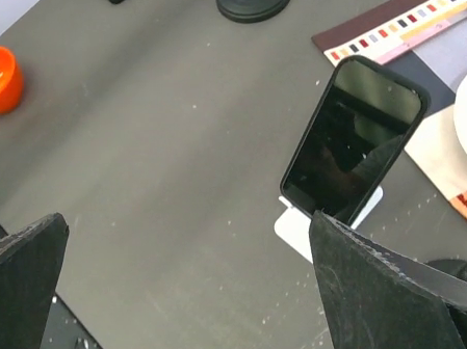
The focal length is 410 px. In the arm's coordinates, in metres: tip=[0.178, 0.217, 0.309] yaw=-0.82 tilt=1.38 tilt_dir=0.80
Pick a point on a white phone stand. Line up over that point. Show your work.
White phone stand: at (292, 225)
Going straight down, the gripper lands at: (262, 328)
Gap right in the picture ≈ 0.040 m
Gap up in the picture ≈ 0.100 m
Picture right, in the arm's axes = (cos(yaw), sin(yaw)) = (cos(-0.82), sin(-0.82)) = (0.682, -0.731)
Picture up, in the arm's axes = (-sin(yaw), cos(yaw)) = (0.731, 0.682)
Move = gap right · picture right + gap up · picture up = 0.040 · (0.682, -0.731) + 0.100 · (0.731, 0.682) = (0.100, 0.039) m
New position = tip + move = (0.178, 0.217) + (0.100, 0.039) = (0.278, 0.256) m
Distance to move = √(0.100² + 0.039²) = 0.107 m
Lined up to begin with (within 0.02 m)? 0.107 ≥ 0.02, so no
